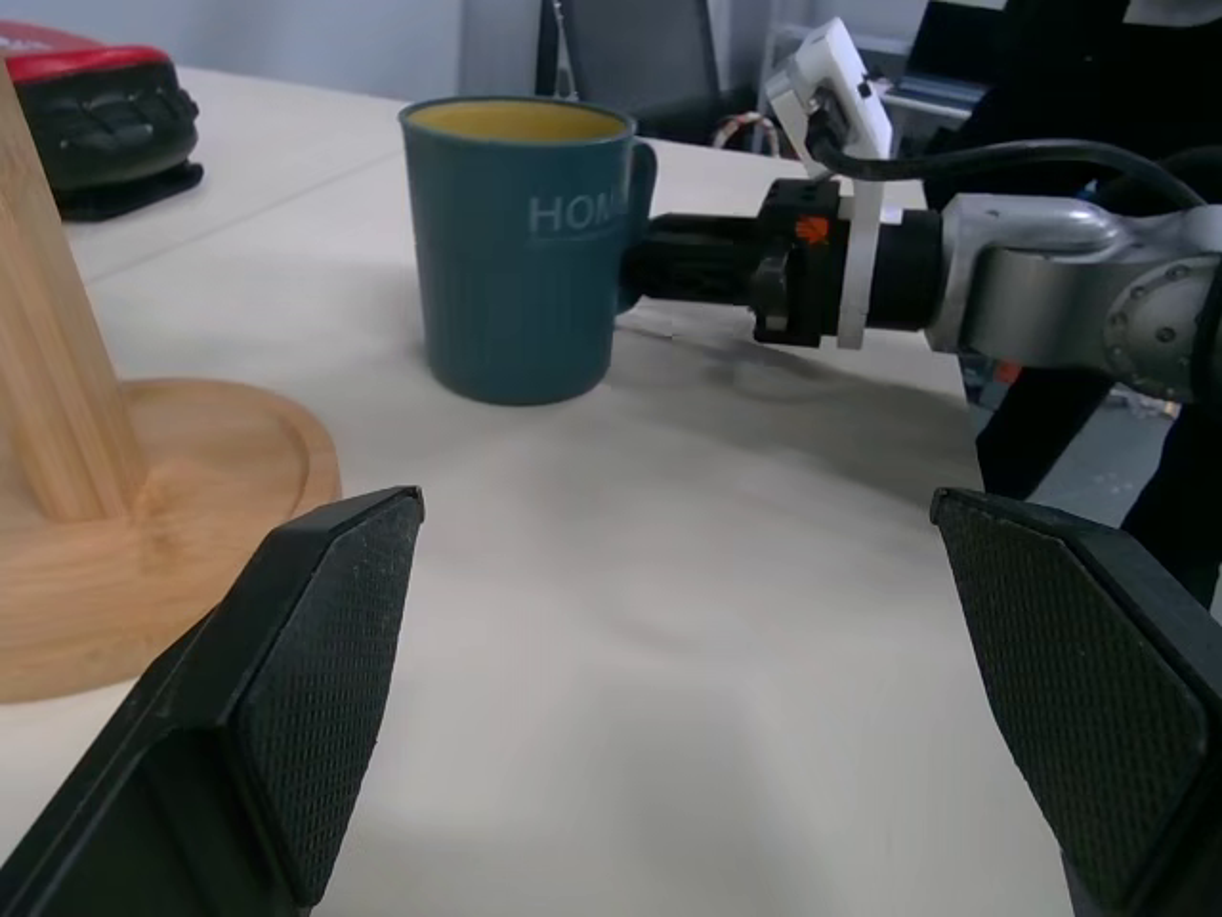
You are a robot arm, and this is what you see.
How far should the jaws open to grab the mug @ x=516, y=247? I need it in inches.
2.9 inches

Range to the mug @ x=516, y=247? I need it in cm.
24.3 centimeters

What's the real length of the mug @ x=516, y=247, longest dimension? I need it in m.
0.117 meters

